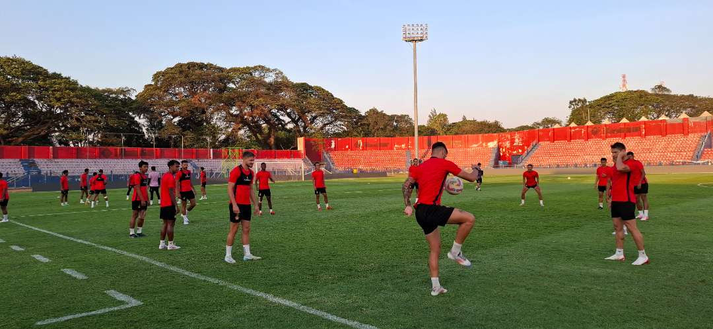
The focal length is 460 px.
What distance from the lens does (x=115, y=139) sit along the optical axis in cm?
6650

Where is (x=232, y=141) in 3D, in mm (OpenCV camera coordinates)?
(-21496, -3955, 79688)

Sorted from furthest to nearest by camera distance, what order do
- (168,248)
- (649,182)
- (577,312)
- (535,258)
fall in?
(649,182) > (168,248) > (535,258) > (577,312)

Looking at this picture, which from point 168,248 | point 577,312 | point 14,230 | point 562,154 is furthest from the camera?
point 562,154

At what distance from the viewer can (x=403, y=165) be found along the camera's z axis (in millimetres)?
75688

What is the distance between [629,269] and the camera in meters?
7.12

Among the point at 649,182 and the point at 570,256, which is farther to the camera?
the point at 649,182

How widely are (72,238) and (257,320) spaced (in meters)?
8.79

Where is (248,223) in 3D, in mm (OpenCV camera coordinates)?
(-1964, 1075, 8352)

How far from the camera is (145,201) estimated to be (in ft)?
36.9

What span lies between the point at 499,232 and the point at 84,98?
6389 cm

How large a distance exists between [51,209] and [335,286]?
18950 millimetres

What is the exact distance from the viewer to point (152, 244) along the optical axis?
1027 centimetres

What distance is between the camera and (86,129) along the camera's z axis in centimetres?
6206

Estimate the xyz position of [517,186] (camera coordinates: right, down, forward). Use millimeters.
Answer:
(10828, 1484, 30781)

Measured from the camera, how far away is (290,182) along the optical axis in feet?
159

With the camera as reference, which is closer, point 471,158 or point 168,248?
point 168,248

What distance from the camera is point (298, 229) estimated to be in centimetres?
1228

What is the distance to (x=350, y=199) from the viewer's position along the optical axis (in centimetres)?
2228

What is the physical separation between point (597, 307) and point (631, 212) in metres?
2.92

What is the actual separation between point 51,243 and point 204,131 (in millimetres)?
66104

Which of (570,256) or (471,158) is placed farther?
(471,158)

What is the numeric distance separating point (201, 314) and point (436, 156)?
346 centimetres
